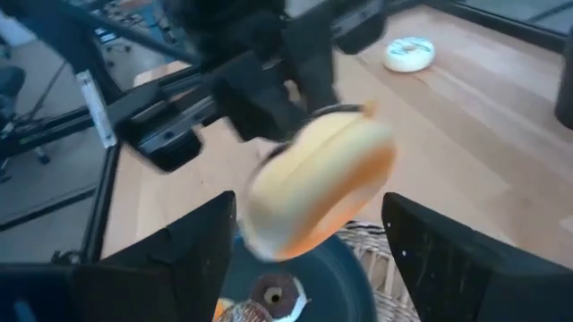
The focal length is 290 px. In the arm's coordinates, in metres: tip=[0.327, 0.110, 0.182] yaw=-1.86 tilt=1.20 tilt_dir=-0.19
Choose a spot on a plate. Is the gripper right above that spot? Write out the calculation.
Plate: at (345, 292)
Spot straight below the gripper: below the image
Error right in the image ≈ -0.005 m
Error up in the image ≈ 0.041 m
Image right, in the arm's axes = (cos(yaw), sin(yaw)) = (cos(-1.86), sin(-1.86)) = (-0.285, -0.958)
Image up, in the arm's axes = (-sin(yaw), cos(yaw)) = (0.958, -0.285)
Move = error right * image right + error up * image up = -0.005 * (-0.285, -0.958) + 0.041 * (0.958, -0.285) = (0.041, -0.007) m
New position = tip + move = (0.327, 0.110) + (0.041, -0.007) = (0.368, 0.103) m
Distance to move = sqrt(0.041^2 + (-0.007)^2) = 0.042 m
Lined up (within 0.02 m)? 0.042 >= 0.02, so no
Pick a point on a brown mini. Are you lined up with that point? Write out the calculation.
Brown mini: at (273, 292)
Spot straight below the gripper: below the image
Error right in the image ≈ -0.067 m
Error up in the image ≈ 0.042 m
Image right, in the arm's axes = (cos(yaw), sin(yaw)) = (cos(-1.86), sin(-1.86)) = (-0.285, -0.958)
Image up, in the arm's axes = (-sin(yaw), cos(yaw)) = (0.958, -0.285)
Move = error right * image right + error up * image up = -0.067 * (-0.285, -0.958) + 0.042 * (0.958, -0.285) = (0.059, 0.052) m
New position = tip + move = (0.327, 0.110) + (0.059, 0.052) = (0.386, 0.162) m
Distance to move = sqrt(0.059^2 + 0.052^2) = 0.079 m
Lined up (within 0.02 m)? 0.079 >= 0.02, so no
